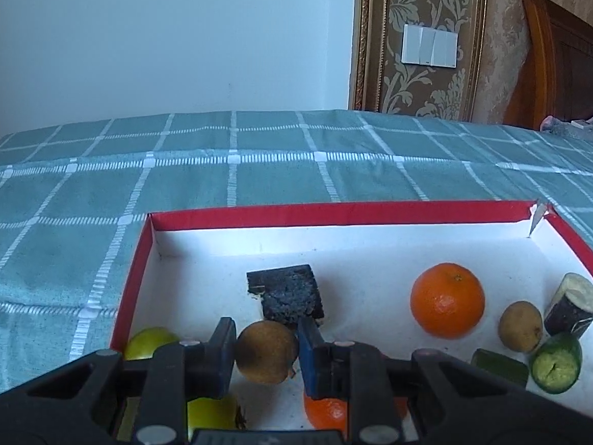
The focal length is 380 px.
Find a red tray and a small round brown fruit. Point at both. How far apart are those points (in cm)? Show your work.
Red tray: pixel (346, 213), depth ≈ 25.4 cm
Small round brown fruit: pixel (265, 352), depth ≈ 13.6 cm
Gap across the image ≈ 7.9 cm
Depth gap = 25.4 − 13.6 = 11.8 cm
Total distance = √(gap across the image² + depth gap²) = √(7.9² + 11.8²) = 14.2 cm
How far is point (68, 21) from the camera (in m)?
0.553
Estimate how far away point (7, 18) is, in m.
0.500
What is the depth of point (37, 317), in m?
0.204
